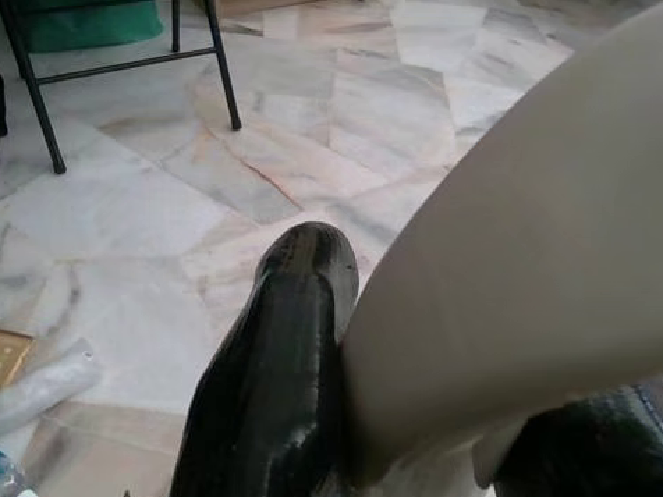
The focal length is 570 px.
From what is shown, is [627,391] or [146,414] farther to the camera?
[146,414]

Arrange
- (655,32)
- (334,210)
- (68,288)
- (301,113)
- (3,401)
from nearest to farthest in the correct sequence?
1. (655,32)
2. (3,401)
3. (68,288)
4. (334,210)
5. (301,113)

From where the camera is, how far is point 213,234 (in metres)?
1.05

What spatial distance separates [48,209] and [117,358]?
1.222ft

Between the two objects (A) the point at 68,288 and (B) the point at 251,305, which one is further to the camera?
(A) the point at 68,288

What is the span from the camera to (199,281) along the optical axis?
3.170 ft

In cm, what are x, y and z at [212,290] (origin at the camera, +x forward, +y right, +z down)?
(95.9, -20.8, 7.3)

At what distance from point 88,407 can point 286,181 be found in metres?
0.59

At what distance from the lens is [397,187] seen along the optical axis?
1.21 m

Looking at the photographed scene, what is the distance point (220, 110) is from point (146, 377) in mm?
714

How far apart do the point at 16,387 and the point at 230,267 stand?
15.14 inches

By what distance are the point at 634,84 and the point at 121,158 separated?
1.22m

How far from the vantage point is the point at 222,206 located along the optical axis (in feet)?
3.60

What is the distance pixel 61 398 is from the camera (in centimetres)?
78.9

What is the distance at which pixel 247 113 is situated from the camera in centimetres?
132.2

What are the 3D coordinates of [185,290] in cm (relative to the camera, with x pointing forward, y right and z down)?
(95.2, -25.2, 7.2)

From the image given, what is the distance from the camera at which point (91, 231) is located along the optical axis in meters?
1.01

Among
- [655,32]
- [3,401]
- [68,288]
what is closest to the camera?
[655,32]

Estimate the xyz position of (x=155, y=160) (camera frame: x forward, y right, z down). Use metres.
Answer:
(1.168, -0.376, -0.187)

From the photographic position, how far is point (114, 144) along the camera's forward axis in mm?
1190

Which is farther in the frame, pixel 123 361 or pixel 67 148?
pixel 67 148

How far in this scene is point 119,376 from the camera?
0.83 metres

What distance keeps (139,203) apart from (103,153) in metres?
0.18
